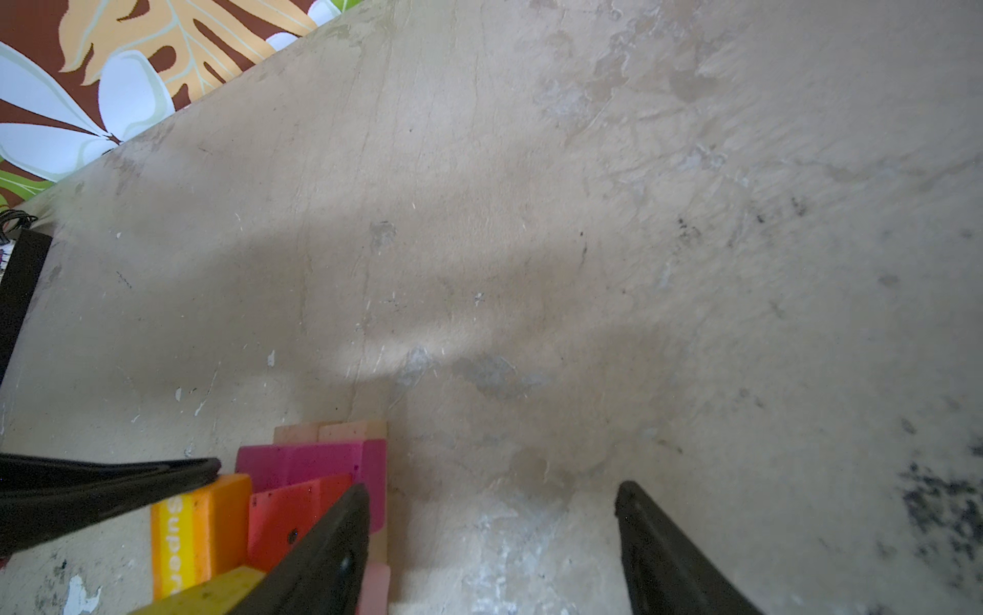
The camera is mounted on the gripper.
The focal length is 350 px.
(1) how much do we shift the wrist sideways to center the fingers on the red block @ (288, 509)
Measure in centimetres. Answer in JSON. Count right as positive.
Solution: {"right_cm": -6.1}
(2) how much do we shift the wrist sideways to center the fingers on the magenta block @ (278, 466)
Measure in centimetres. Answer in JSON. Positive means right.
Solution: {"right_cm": -7.8}
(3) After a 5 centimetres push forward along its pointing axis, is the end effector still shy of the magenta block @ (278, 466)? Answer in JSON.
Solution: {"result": false}
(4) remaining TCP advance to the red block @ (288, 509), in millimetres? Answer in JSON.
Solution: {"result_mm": 8}
